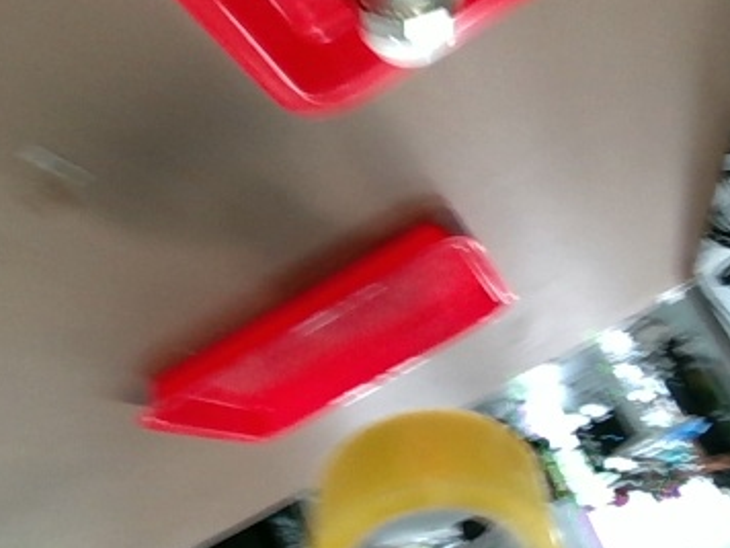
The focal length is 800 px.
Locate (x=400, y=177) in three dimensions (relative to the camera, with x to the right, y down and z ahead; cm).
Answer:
(2.6, -6.9, 57.6)

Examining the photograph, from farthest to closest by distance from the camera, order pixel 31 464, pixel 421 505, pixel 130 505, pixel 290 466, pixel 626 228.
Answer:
pixel 290 466, pixel 130 505, pixel 626 228, pixel 31 464, pixel 421 505

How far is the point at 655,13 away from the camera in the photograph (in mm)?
528

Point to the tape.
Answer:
(435, 530)

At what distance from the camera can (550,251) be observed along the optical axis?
2.757 ft

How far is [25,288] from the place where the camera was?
0.495 metres

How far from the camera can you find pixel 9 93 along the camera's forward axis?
36.1 centimetres

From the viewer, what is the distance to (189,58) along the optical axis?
388 millimetres

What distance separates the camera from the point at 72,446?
0.747m

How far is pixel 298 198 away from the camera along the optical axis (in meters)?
0.542

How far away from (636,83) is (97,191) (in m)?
0.399

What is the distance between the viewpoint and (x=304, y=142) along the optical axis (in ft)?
1.599

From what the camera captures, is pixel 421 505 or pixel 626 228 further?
pixel 626 228

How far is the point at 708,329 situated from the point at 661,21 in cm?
83.9

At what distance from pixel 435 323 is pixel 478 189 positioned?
0.200 metres

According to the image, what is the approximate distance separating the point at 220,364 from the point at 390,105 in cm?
28.9

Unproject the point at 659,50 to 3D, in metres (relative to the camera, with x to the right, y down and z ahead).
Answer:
(0.213, -0.162, 0.572)

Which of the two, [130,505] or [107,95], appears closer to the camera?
[107,95]
